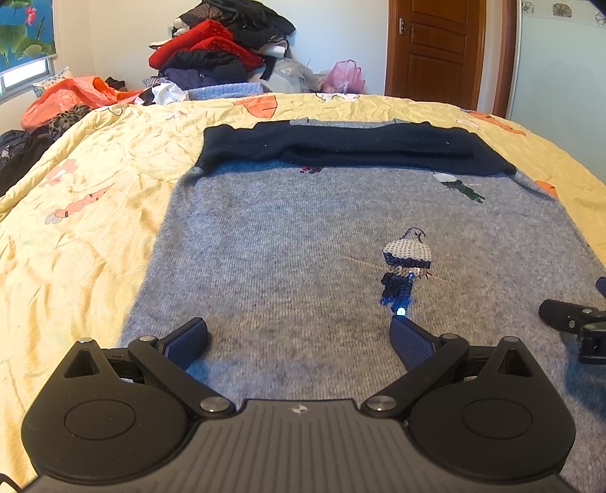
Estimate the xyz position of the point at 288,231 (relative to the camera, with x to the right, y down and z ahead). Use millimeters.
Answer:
(-8, -16, 206)

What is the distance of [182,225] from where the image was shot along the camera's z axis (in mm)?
216

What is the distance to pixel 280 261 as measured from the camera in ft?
0.60

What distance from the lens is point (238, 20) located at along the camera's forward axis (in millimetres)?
1325

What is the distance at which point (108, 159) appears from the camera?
0.36m

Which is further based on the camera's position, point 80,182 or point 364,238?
point 80,182

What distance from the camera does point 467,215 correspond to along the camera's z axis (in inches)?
8.73

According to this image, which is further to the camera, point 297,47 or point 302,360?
point 297,47

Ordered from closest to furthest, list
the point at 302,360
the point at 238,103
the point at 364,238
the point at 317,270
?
1. the point at 302,360
2. the point at 317,270
3. the point at 364,238
4. the point at 238,103

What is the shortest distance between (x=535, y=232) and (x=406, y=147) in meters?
0.18

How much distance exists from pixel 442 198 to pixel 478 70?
101.22 inches

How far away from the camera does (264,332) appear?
144 mm

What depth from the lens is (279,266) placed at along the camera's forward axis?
180mm

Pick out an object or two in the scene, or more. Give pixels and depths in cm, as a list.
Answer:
- grey sweater (310,258): 18.5 cm

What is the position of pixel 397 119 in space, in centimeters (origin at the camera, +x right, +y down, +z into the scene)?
(17.4, -23.5, 44.2)

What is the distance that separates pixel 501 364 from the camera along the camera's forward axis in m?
0.07

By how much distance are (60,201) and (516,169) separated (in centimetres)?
60.9

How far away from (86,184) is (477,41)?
110.22 inches
